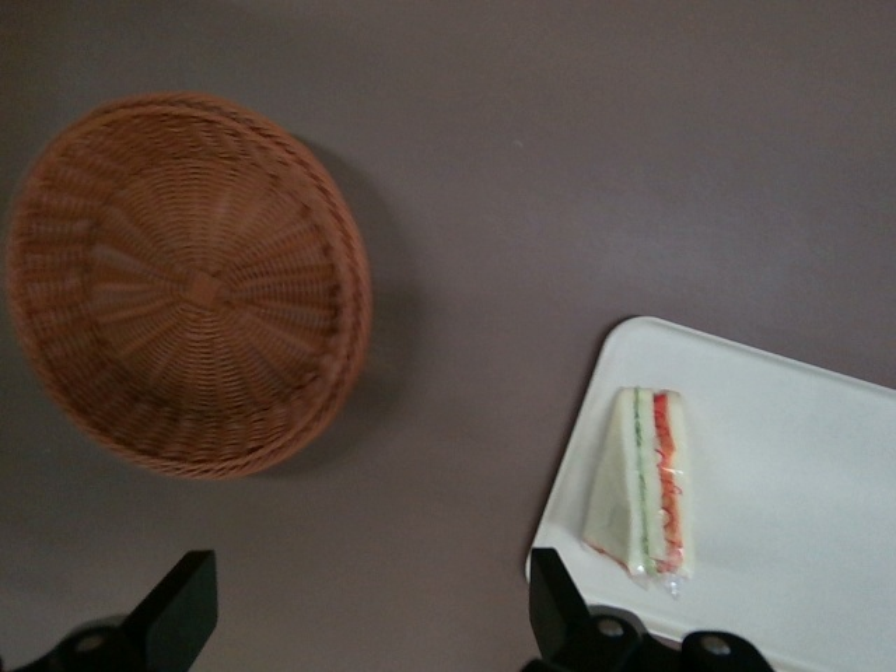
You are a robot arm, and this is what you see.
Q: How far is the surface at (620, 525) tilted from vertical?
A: Roughly 0 degrees
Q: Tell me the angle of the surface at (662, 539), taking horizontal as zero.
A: Roughly 40 degrees
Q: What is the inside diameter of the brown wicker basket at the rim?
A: Roughly 271 mm
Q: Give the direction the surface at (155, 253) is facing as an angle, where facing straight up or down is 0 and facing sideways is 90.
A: Roughly 0 degrees
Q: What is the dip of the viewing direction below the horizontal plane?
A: Roughly 81 degrees
